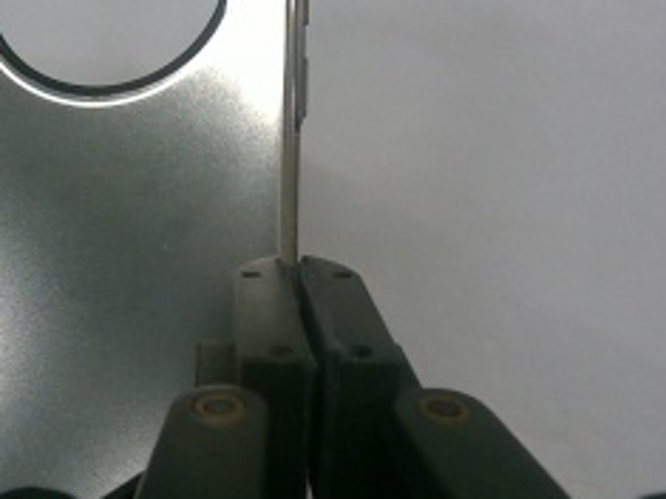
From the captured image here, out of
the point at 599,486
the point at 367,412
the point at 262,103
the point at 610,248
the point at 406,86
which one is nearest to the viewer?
the point at 367,412

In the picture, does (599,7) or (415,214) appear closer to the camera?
(415,214)

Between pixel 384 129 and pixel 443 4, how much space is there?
54mm

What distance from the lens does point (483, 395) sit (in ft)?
0.555

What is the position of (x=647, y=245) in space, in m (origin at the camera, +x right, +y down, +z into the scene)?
(0.086, -0.001, 0.186)

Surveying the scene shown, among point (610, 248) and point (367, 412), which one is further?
point (610, 248)

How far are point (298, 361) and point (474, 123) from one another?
5.76 inches

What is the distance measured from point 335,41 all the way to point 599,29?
84 mm

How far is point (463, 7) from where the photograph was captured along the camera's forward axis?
0.222m

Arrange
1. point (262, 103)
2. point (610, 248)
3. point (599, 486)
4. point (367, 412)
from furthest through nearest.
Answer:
point (610, 248)
point (599, 486)
point (262, 103)
point (367, 412)

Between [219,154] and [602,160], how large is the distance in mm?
139

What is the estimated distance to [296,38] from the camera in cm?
10.2

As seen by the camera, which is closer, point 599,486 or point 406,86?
point 599,486

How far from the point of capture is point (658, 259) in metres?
0.184

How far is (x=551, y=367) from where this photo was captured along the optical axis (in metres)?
0.172

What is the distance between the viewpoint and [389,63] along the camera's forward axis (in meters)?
0.213

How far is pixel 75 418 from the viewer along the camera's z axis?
8.9 centimetres

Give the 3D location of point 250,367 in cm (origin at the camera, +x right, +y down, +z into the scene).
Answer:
(-1.0, 1.4, 7.4)

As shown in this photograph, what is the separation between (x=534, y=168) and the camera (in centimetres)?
19.6

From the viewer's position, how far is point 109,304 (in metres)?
0.092

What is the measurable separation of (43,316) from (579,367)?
138 millimetres

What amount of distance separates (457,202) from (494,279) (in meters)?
0.026

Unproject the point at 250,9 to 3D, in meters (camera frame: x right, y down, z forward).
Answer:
(-0.014, -0.040, 0.103)
